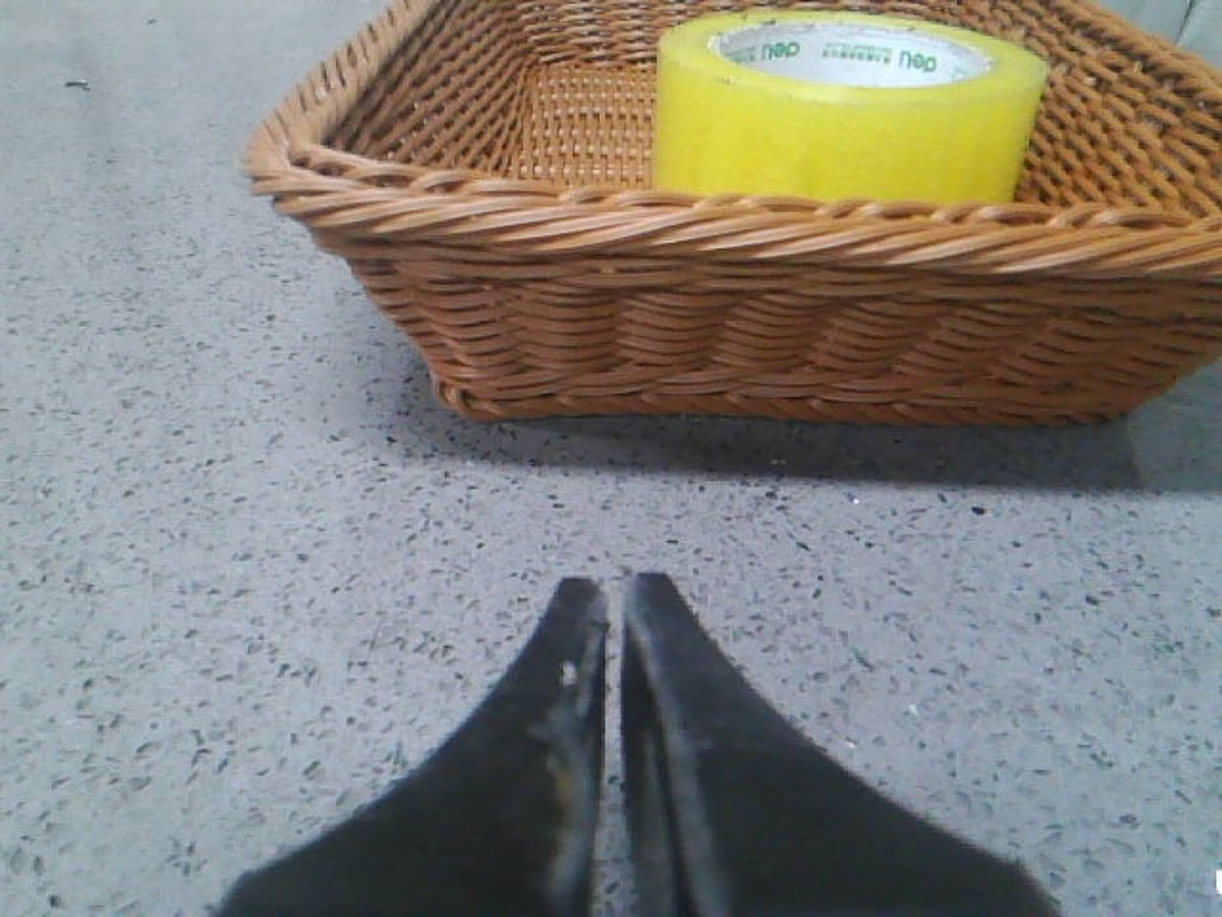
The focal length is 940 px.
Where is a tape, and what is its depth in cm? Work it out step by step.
Location: (829, 106)
Endpoints: (657, 99), (1035, 112)
Size in the image = √((1035 - 657)² + (112 - 99)²) = 378 px
True size ≈ 10.4 cm
Depth = focal length × true size / size in the image = 940 × 10.4 / 378 = 25.9 cm
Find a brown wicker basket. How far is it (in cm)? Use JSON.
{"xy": [461, 153], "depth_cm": 30.4}
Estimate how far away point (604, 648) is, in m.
0.091
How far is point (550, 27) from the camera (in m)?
0.446
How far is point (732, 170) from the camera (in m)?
0.258
